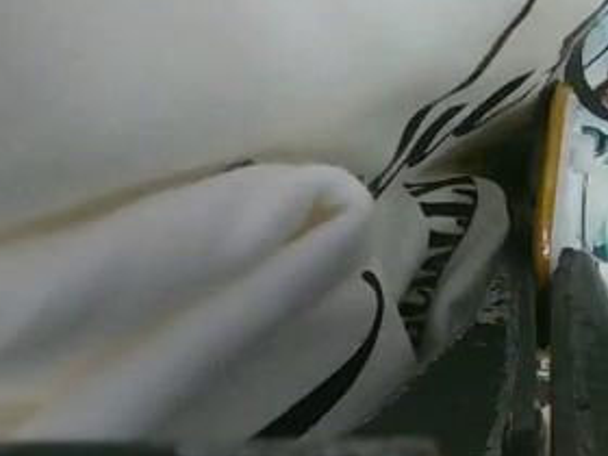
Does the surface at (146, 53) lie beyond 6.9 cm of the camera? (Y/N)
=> Y
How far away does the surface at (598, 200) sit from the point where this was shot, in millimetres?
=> approximately 146 mm
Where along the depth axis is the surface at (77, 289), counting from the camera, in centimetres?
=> approximately 11.2 cm
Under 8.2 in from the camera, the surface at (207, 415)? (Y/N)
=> Y
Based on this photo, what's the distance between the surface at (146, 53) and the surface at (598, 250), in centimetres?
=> approximately 8.0 cm
